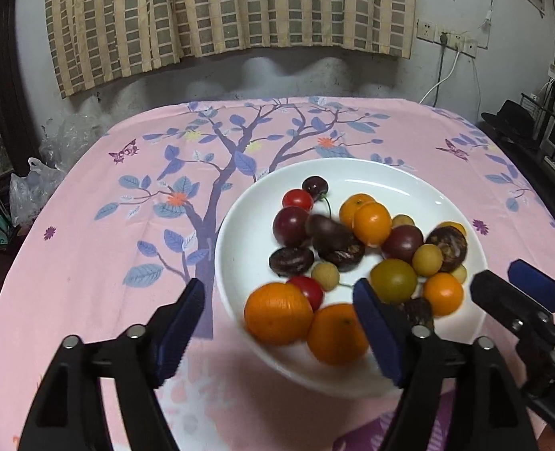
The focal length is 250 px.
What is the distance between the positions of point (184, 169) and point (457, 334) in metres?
0.375

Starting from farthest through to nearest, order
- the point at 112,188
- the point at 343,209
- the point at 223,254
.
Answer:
the point at 112,188
the point at 343,209
the point at 223,254

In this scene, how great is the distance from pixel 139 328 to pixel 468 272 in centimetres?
26.0

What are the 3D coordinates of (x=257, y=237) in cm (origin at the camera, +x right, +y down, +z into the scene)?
(-1.9, 1.2, 23.6)

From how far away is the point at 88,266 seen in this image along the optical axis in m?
0.217

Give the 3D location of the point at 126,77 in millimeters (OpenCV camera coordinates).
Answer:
(-623, -603, 734)

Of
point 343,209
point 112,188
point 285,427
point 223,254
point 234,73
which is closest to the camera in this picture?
point 285,427

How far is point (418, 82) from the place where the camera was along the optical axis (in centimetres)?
77.6

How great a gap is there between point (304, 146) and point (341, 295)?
230 mm

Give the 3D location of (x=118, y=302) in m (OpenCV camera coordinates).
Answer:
(-0.154, 0.075, 0.194)

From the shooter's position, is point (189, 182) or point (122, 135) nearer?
point (189, 182)

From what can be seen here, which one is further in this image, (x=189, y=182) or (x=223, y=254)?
(x=189, y=182)

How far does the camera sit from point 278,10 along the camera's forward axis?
54.5 centimetres

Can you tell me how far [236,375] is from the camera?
0.519ft

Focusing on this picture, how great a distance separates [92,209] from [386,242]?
0.366 m

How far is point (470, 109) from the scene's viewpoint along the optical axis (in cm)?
80.0

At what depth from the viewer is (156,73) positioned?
74.6 centimetres

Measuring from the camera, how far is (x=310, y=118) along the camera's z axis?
0.403 meters

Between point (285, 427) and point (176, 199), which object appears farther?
point (176, 199)

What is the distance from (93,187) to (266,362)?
364 millimetres

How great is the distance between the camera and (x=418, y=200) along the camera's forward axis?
9.97 inches

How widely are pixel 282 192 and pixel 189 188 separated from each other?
125 millimetres

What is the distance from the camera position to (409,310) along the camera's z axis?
146mm
